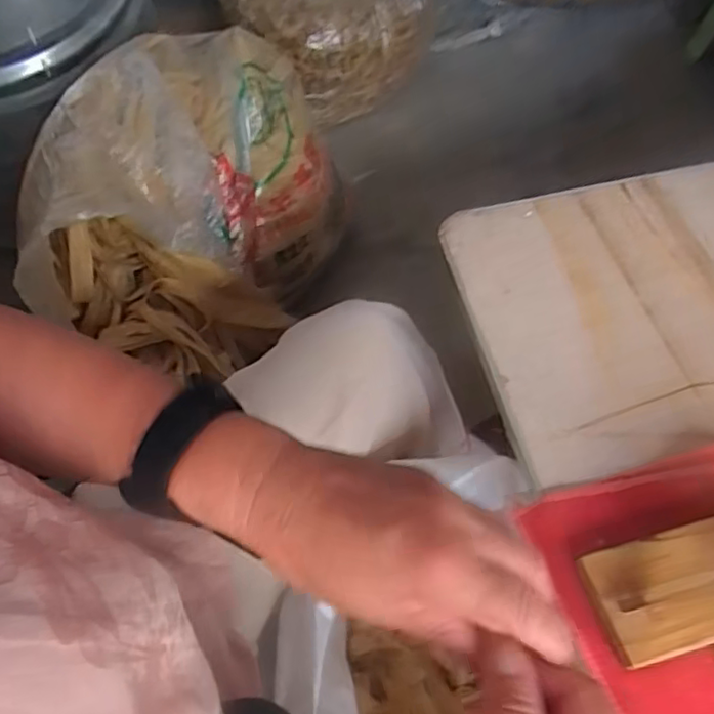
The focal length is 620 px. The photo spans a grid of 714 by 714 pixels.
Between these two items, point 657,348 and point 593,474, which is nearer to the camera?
point 593,474

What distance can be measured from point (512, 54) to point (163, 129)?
975 mm

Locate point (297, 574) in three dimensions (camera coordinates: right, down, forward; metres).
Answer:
(-0.025, 0.090, 0.247)

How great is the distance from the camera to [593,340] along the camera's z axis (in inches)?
17.71

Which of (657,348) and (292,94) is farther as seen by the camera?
(292,94)

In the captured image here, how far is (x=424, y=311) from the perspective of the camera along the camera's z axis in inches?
44.17

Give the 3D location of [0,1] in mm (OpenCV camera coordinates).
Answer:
(-463, -453, 809)

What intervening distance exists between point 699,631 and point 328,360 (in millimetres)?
307

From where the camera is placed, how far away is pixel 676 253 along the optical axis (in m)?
0.495

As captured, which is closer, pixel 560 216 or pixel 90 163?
pixel 560 216

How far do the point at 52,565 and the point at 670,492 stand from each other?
34.4 cm

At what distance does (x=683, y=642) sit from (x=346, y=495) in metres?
0.213

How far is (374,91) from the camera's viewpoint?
1.269 m

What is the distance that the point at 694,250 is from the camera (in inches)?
19.43

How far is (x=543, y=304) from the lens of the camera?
18.41 inches

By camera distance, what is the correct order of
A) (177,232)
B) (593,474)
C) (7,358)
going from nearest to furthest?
(7,358) < (593,474) < (177,232)

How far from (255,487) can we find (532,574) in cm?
11.7

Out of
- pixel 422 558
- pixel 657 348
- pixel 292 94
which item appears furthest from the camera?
pixel 292 94

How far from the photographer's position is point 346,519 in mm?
244

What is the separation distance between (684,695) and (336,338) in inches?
12.95

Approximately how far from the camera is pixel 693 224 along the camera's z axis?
0.505 meters

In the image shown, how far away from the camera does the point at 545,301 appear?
469mm

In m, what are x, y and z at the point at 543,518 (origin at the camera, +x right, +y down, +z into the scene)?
(0.110, 0.099, 0.376)
